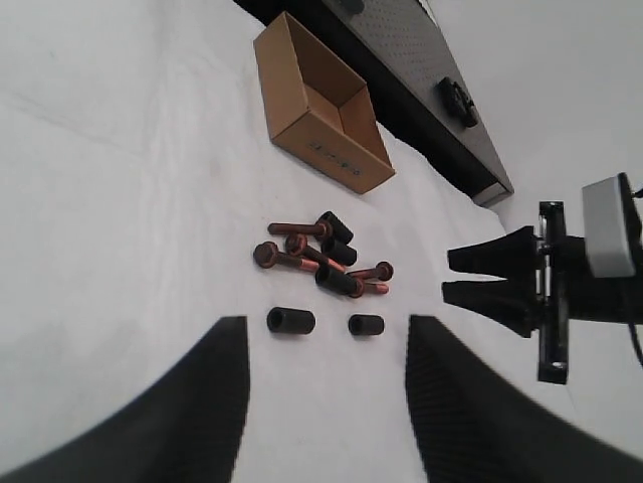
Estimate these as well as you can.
What's the as-the-crow-flies distance from the spot at pixel (92, 227) to the spot at pixel (545, 138)? Give it in cm.

Approximately 89.2cm

How far off is the spot at pixel (626, 274) from the spot at pixel (248, 308)? Give it in cm.

Approximately 22.4cm

How far back from the lens is the spot at pixel (626, 274)? Give it in cm.

Approximately 27.4cm

Kindly provide the distance between the spot at pixel (615, 379) and the spot at pixel (365, 112). Give it in cm.

Approximately 56.1cm

From the camera, how far is the spot at pixel (545, 138)? Give it in cm.

Approximately 95.3cm

depth from camera for the spot at pixel (248, 308)
Give it in cm.

Approximately 32.8cm

Seen from the camera, which is farther off, the spot at pixel (615, 379) or the spot at pixel (365, 112)?

The spot at pixel (615, 379)

Is the spot at pixel (322, 380) less than 10cm away from where the picture was taken?

No

